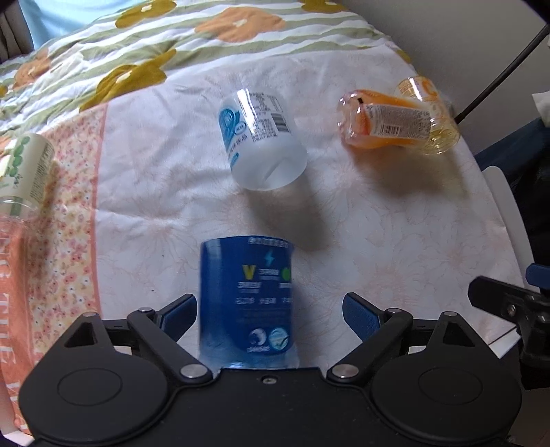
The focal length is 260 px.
How much more distant from the viewpoint is the table at (395, 248) than the white cup at (263, 141)? Measure in centimeters.

4.6 cm more distance.

I need the depth offset of pixel (151, 102) relative to pixel (231, 254), please. Measure in centimeters.

Roughly 11.0 cm.

Is the blue cup at (246, 299) or is pixel (107, 342) the farther one from the camera?

The blue cup at (246, 299) is the more distant one.

